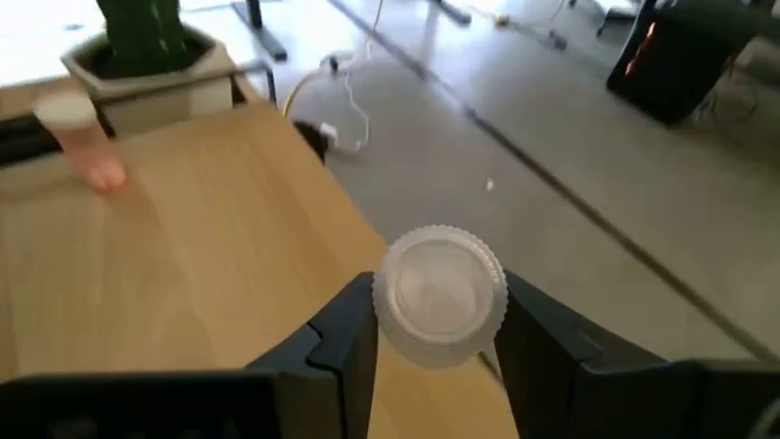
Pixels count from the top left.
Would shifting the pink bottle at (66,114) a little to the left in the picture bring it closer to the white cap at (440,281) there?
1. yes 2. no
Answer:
2
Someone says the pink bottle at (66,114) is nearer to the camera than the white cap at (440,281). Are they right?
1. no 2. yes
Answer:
1
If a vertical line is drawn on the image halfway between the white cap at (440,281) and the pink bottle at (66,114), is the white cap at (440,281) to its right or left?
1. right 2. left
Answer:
1
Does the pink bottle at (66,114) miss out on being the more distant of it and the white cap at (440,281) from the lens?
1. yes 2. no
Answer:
2
